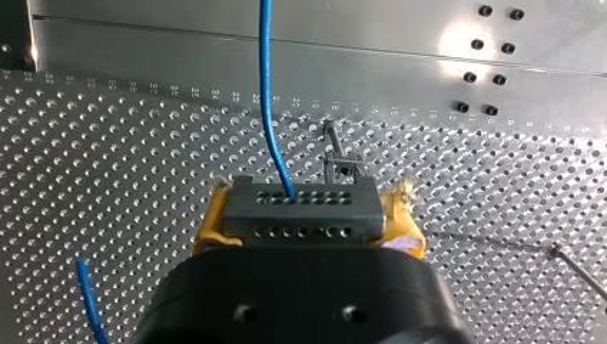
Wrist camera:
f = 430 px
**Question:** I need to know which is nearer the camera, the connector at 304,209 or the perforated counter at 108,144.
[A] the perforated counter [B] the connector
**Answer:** B

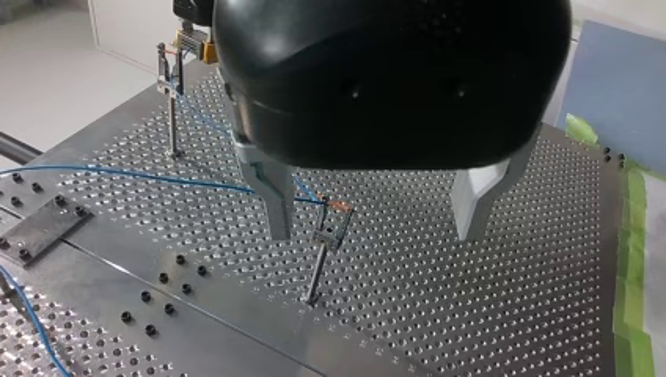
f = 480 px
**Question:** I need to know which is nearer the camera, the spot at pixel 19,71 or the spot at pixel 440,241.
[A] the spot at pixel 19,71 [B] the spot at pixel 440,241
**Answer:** B

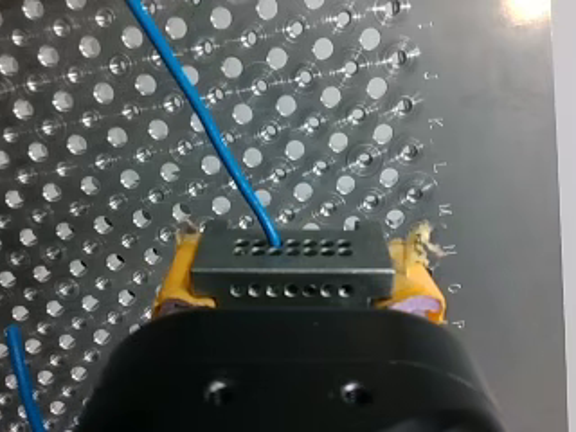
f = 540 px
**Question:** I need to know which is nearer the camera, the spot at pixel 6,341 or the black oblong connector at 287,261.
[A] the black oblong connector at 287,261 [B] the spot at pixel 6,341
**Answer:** A

